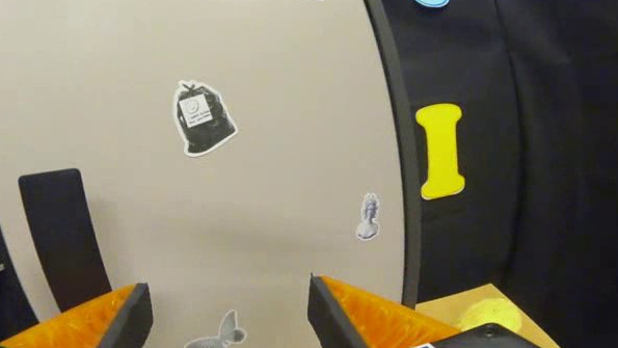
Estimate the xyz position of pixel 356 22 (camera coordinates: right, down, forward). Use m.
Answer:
(0.059, -0.177, 0.319)

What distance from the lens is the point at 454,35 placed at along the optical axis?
0.93 metres

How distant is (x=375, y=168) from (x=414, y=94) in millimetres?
708

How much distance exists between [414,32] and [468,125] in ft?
1.19

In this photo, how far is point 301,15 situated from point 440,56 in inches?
32.51

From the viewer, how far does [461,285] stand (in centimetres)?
108.2

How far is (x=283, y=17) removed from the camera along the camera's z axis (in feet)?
0.82

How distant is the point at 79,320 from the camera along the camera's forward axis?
0.10m

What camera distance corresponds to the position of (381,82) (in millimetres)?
342

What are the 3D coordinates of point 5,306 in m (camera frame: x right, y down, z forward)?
(-0.912, 0.554, 0.663)

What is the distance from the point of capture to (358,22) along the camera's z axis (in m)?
0.32

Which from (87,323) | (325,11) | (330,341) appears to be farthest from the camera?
(325,11)

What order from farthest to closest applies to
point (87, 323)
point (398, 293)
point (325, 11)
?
1. point (398, 293)
2. point (325, 11)
3. point (87, 323)

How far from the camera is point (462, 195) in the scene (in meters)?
1.02

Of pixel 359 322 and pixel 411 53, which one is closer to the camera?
pixel 359 322

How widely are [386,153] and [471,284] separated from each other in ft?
3.42

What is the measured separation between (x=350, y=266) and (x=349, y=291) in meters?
0.18

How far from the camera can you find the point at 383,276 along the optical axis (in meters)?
0.36

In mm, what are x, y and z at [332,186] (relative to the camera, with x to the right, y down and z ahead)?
(21, 13, 292)

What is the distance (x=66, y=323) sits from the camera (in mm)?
90

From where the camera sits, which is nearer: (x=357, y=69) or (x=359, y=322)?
(x=359, y=322)

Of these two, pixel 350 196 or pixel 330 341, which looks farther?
pixel 350 196

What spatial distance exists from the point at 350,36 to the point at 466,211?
922 mm
